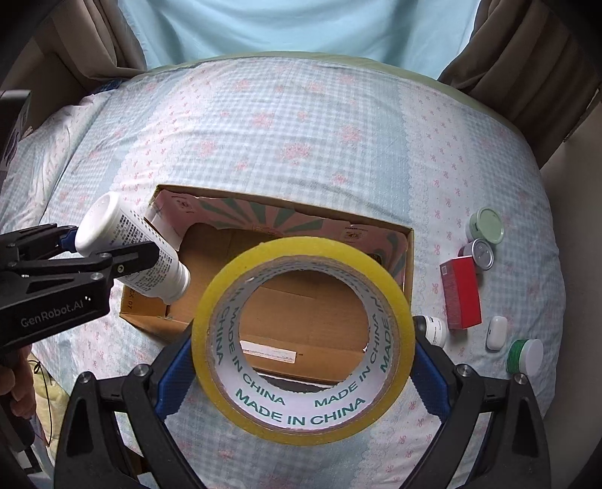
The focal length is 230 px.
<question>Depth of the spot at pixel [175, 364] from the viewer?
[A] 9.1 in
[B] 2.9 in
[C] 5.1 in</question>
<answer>[B] 2.9 in</answer>
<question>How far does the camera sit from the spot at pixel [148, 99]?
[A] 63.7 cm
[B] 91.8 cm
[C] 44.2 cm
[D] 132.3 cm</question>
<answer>[C] 44.2 cm</answer>
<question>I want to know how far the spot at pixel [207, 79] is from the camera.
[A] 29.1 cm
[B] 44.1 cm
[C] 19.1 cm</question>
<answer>[B] 44.1 cm</answer>
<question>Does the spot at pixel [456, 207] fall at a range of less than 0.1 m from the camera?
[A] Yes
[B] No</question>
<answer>[B] No</answer>
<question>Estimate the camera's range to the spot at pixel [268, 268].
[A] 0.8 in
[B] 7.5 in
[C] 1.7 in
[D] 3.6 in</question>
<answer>[D] 3.6 in</answer>
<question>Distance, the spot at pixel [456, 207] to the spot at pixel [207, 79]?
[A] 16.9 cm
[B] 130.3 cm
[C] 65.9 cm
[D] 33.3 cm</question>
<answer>[C] 65.9 cm</answer>
